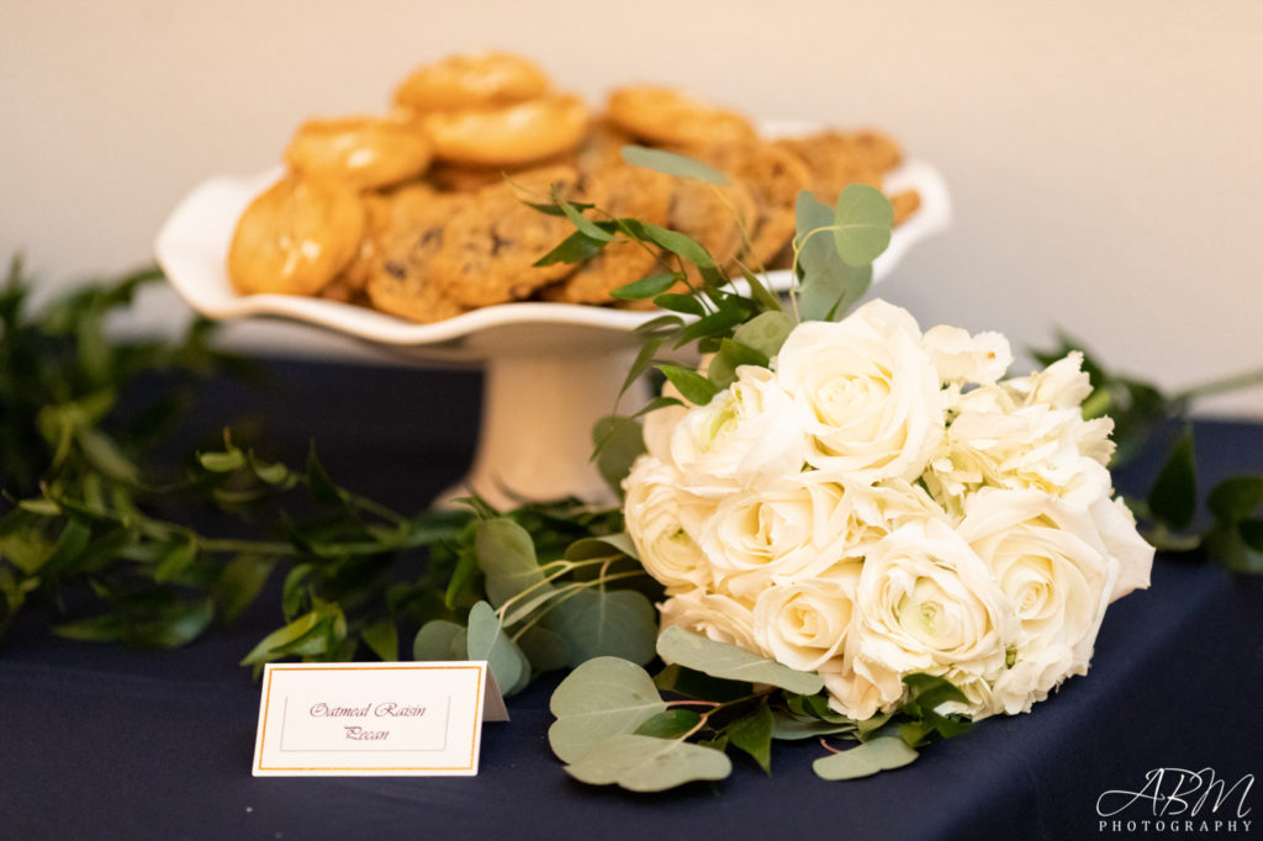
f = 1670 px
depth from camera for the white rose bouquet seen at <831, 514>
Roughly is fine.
It's about 55 cm away.
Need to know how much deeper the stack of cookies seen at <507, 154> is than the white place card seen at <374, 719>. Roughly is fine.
Close to 21 cm.
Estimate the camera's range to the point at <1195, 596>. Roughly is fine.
67 cm from the camera.
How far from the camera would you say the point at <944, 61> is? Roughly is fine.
The point at <944, 61> sits about 95 cm away.
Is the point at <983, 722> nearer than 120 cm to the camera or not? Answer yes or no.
Yes.
